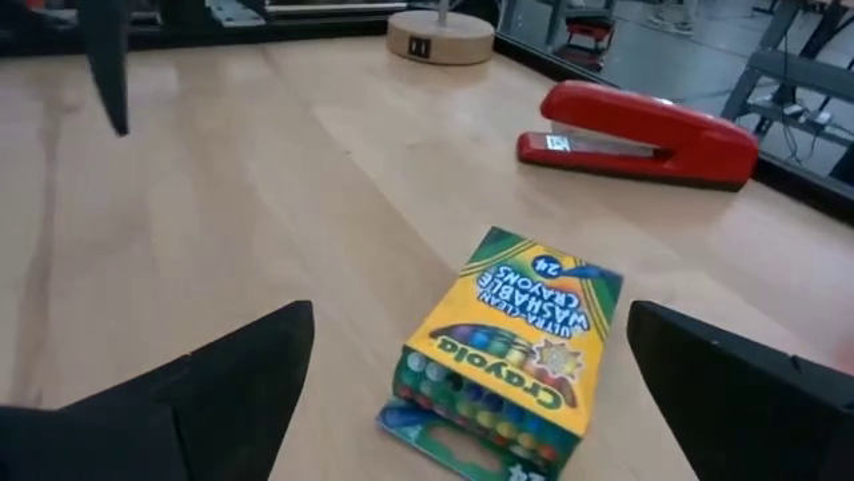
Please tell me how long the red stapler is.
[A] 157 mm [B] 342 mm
A
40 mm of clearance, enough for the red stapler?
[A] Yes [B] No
B
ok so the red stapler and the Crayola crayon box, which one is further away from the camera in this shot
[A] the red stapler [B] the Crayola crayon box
A
